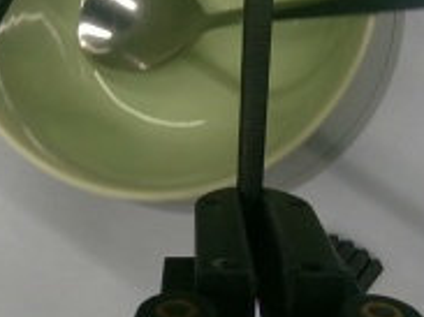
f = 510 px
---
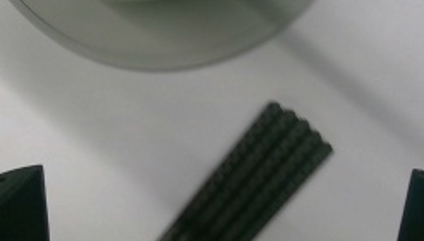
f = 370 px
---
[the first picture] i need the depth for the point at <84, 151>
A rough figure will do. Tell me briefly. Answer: Somewhere near 16 cm.
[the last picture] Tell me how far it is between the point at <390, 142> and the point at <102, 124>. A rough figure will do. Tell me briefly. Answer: Looks like 12 cm.
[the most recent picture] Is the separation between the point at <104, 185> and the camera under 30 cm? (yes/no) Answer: yes
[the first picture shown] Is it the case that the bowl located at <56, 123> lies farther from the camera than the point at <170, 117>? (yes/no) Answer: no
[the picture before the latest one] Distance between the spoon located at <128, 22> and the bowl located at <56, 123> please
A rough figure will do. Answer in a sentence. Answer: My estimate is 5 cm.
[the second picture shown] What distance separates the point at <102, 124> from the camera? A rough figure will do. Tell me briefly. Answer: Approximately 15 cm.
